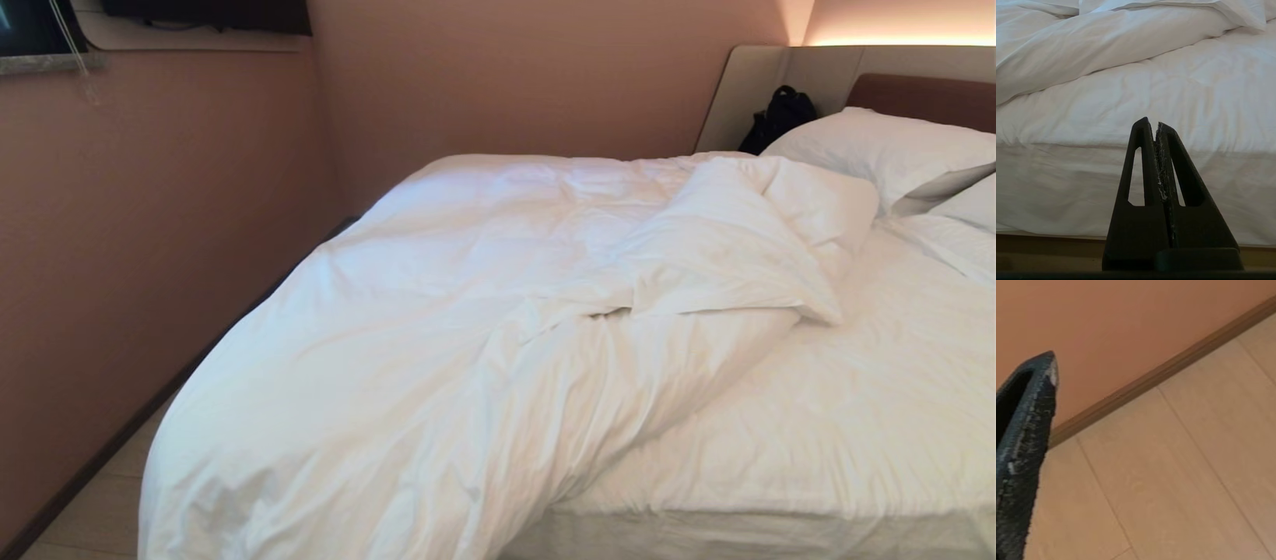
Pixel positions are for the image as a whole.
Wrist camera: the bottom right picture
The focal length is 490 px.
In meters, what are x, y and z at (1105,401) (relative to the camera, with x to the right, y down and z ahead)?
(-0.063, -0.040, 1.031)

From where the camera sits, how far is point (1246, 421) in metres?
0.955

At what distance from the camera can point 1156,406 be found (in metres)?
1.023

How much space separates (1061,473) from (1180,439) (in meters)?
0.259

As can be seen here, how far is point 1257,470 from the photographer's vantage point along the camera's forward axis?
2.964 feet

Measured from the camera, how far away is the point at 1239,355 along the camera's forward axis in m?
1.022

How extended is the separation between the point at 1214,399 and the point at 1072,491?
0.345 meters

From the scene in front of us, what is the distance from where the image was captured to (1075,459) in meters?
1.034

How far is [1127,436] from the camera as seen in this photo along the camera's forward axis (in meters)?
1.015

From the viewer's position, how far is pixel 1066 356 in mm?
900

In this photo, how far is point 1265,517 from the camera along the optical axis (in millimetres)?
857

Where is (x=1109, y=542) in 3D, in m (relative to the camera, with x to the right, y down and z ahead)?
(-0.048, 0.228, 0.933)

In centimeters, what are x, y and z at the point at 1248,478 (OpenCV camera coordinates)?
(21.1, 10.8, 90.2)

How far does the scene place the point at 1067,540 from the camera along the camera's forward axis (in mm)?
963
